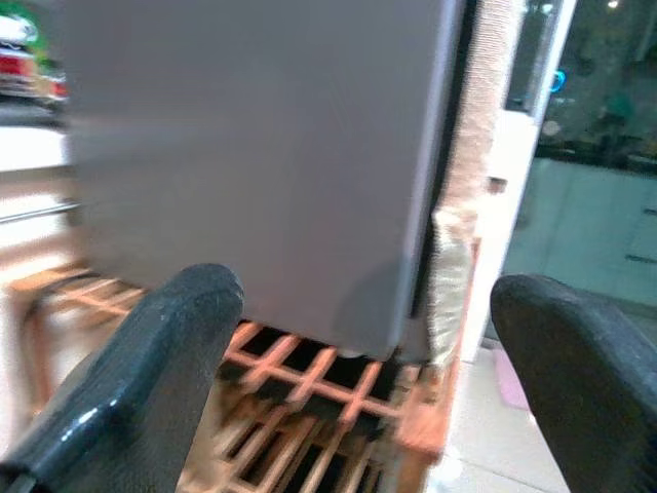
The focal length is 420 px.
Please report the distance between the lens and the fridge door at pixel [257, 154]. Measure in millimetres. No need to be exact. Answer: Depth: 385 mm.
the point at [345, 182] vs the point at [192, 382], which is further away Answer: The point at [345, 182] sits farther back.
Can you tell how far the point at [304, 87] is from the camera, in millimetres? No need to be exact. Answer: Maybe 348 mm.
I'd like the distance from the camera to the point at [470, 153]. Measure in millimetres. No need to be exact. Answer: Roughly 322 mm.
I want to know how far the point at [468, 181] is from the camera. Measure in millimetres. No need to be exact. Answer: I'd estimate 330 mm.
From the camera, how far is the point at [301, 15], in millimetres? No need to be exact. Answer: 330 mm.
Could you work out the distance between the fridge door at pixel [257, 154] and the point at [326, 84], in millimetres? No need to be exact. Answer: That's roughly 92 mm.
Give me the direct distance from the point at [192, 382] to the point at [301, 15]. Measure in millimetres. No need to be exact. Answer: Roughly 329 mm.
